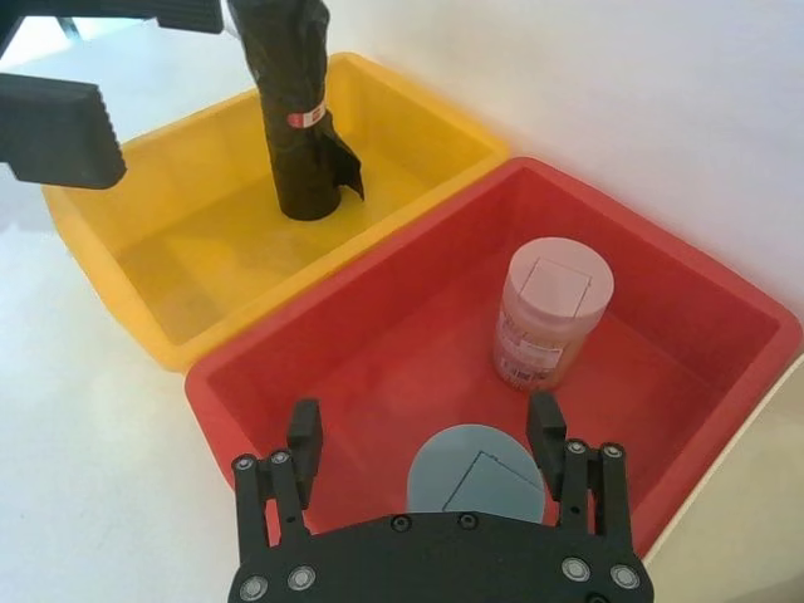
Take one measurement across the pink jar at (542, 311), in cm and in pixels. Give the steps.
Actual span ≈ 4.6 cm
Edge pixels: (500, 301), (595, 325)
Span in pixels = √((595 − 500)² + (325 − 301)²) = 98 px
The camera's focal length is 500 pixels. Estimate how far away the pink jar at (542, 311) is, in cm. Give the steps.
Depth = focal length × actual span / span in pixels = 500 × 4.6 / 98 = 23.5 cm
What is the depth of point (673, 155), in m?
0.27
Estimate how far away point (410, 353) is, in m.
0.30
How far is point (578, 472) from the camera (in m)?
0.14
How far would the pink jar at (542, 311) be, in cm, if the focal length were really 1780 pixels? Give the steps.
Depth = focal length × actual span / span in pixels = 1780 × 4.6 / 98 = 83.6 cm
